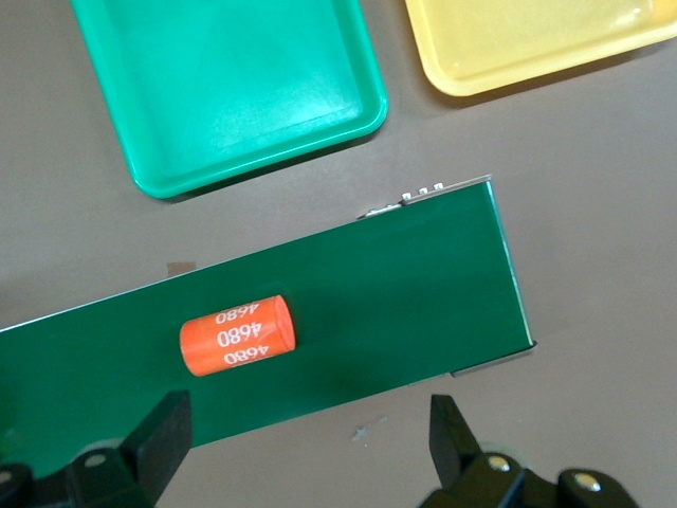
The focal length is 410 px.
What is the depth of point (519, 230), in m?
0.417
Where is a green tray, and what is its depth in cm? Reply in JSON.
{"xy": [224, 89], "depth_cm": 40.3}
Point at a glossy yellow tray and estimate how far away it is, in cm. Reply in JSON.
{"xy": [478, 44], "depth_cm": 40.0}
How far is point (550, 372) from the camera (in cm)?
42.9
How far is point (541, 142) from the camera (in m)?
0.409
